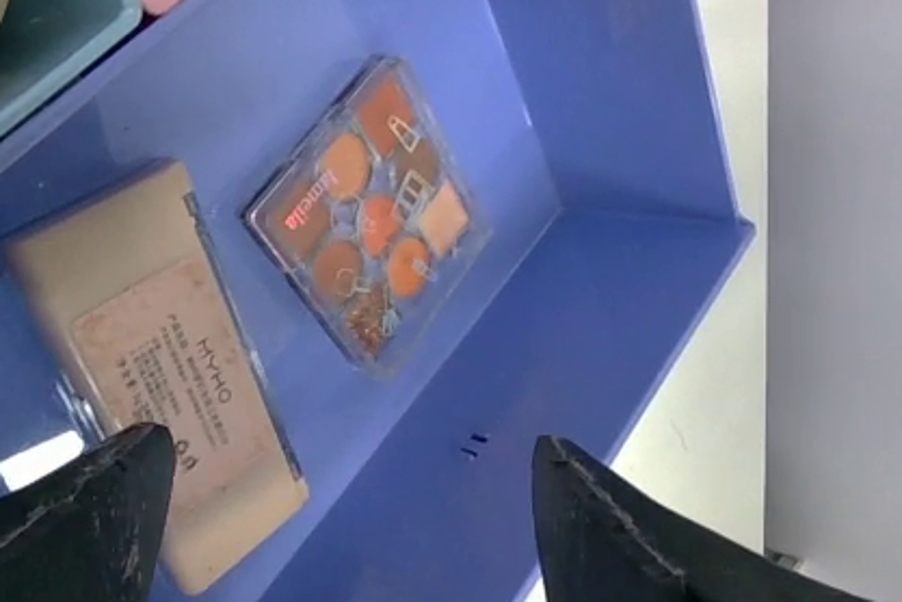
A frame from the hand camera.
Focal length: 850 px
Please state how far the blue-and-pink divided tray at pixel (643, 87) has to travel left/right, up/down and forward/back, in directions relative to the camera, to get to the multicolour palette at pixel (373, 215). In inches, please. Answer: Left by 3.3 inches, down by 1.6 inches and back by 0.5 inches
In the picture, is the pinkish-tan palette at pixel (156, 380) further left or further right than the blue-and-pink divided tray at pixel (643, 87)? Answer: Left
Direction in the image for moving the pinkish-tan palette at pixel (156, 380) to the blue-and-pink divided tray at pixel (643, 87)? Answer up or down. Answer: Up
